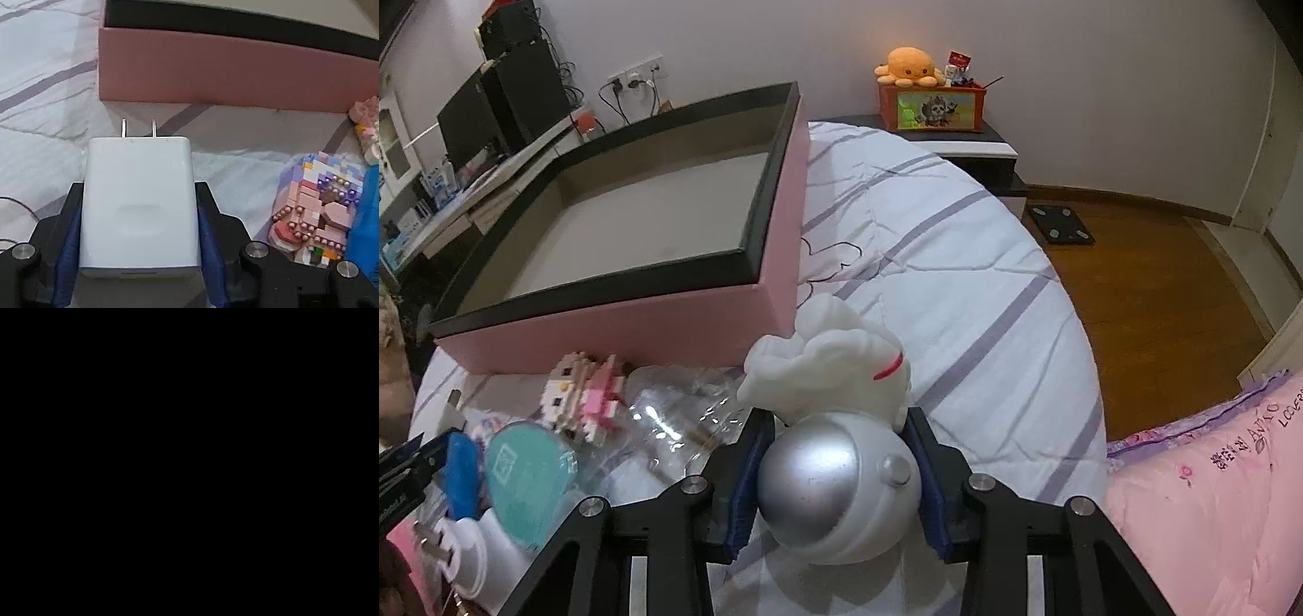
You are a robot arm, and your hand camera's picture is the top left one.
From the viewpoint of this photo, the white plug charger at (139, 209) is 10.2 cm away.
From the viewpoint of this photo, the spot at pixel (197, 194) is 11.3 cm away.
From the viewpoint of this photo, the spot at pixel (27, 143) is 12.8 cm away.
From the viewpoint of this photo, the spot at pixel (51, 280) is 6.9 cm away.
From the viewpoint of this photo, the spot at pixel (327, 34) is 13.5 cm away.
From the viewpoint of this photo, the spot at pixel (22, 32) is 16.2 cm away.
